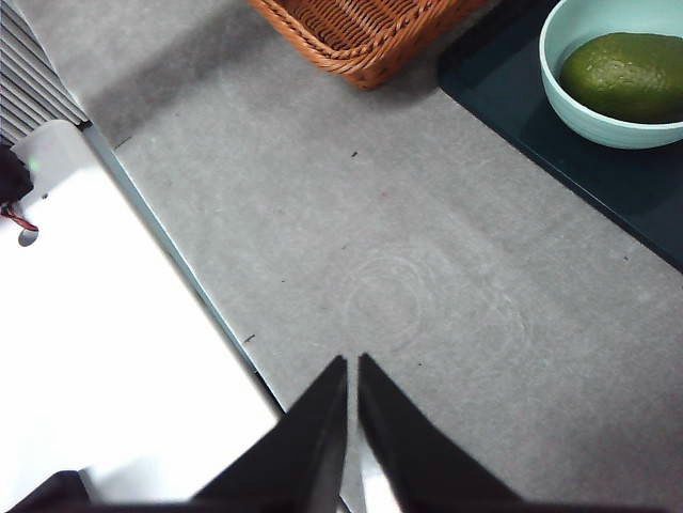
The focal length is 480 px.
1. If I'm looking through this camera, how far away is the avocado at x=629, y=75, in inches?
approx. 11.3 in
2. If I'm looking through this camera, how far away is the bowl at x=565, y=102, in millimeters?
approx. 285 mm
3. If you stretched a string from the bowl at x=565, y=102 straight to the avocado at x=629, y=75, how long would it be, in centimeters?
approx. 4.2 cm
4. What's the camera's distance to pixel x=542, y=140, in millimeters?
approx. 335 mm
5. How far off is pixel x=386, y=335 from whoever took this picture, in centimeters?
approx. 31.2 cm
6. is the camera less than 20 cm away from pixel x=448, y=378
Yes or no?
no
